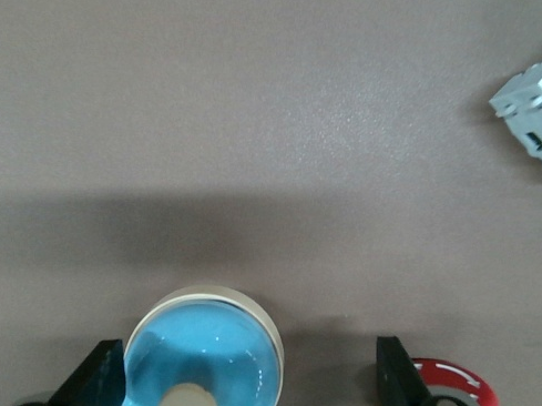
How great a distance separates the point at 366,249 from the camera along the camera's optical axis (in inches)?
6.82

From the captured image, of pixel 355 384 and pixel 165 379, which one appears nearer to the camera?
pixel 165 379

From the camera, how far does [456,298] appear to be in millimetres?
174

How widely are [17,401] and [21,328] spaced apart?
0.030m

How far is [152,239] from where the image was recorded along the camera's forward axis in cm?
17.6

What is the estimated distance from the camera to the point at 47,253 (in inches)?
6.97

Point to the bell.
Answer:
(202,384)

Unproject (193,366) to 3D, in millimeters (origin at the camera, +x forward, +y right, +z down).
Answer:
(145, -26, 55)

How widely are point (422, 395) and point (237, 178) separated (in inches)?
3.95

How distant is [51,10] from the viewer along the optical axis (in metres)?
0.170

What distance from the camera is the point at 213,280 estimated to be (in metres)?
0.176

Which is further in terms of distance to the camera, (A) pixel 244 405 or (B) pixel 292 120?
(B) pixel 292 120

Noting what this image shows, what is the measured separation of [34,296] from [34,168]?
5.3cm

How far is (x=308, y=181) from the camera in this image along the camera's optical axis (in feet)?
0.564

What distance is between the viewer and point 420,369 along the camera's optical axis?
0.168 m

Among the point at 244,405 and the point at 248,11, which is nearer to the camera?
the point at 244,405

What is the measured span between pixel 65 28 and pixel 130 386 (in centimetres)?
13.9

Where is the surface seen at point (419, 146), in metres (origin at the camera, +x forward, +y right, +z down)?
(0.170, 0.059, -0.022)
